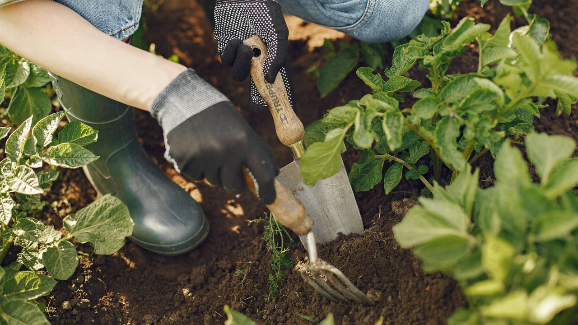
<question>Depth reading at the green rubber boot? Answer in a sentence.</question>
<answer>The camera is 783 mm from the green rubber boot.</answer>
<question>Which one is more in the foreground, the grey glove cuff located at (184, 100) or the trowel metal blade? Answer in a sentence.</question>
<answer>It looks like the grey glove cuff is nearer.</answer>
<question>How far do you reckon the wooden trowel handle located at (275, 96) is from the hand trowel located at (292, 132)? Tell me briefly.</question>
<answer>About 47 mm, straight-line.</answer>
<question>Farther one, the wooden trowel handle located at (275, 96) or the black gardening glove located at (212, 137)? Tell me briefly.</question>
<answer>Looks like the wooden trowel handle.</answer>
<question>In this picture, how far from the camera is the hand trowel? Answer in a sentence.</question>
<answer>The hand trowel sits about 666 mm away.</answer>
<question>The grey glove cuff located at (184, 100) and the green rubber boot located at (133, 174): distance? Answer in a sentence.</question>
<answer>They're about 248 mm apart.</answer>
